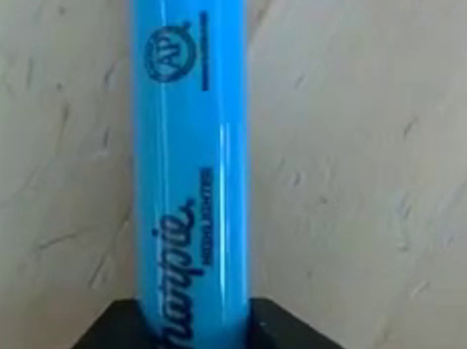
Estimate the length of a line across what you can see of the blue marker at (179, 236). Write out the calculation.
Physical size ≈ 1.6 cm
Edge pixels: (136, 237), (250, 235)
Size in the image = √((250 − 136)² + (237 − 235)²) = 114 px
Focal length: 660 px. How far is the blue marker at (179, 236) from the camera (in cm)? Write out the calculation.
Depth = focal length × physical size ÷ size in the image = 660 × 1.6 ÷ 114 = 9.3 cm
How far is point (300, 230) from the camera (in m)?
0.111
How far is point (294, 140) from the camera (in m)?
0.111
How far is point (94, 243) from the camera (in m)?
0.112
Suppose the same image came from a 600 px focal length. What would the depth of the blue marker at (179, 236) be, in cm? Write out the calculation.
Depth = focal length × physical size ÷ size in the image = 600 × 1.6 ÷ 114 = 8.4 cm
